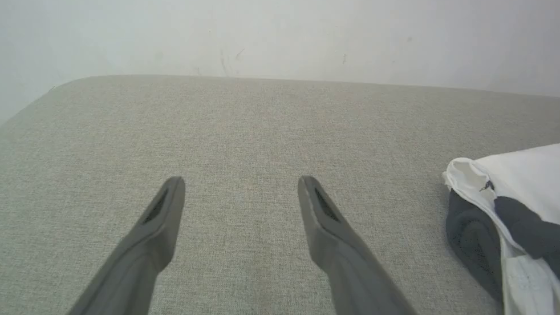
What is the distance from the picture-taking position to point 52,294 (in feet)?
0.548

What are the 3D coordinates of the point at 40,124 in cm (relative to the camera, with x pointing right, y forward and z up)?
(-30.2, 31.8, 4.1)

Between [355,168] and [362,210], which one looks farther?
[355,168]

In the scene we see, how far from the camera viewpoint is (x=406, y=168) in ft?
0.894

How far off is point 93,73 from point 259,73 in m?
0.399

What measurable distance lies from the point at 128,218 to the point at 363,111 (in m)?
0.286

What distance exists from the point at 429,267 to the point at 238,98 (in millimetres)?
292

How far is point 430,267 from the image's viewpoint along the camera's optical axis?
0.201m

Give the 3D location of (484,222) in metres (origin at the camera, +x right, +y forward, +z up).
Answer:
(0.133, 0.194, -0.043)

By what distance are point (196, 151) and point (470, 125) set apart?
31.4cm

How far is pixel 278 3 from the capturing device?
538 millimetres

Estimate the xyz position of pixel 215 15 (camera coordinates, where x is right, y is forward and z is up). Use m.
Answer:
(-0.132, 0.547, 0.290)

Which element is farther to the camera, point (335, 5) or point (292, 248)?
point (335, 5)

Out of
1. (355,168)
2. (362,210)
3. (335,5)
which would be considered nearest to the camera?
(362,210)

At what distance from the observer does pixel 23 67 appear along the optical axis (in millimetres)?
594

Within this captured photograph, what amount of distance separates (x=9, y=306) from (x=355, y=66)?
25.69 inches

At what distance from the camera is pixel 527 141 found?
1.050 ft

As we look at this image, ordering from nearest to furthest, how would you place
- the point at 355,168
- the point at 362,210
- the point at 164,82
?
1. the point at 362,210
2. the point at 355,168
3. the point at 164,82

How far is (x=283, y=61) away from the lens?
24.23 inches

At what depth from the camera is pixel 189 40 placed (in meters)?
0.577

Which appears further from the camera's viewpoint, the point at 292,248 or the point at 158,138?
the point at 158,138

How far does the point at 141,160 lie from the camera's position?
0.265 m

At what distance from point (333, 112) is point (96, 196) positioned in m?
0.273
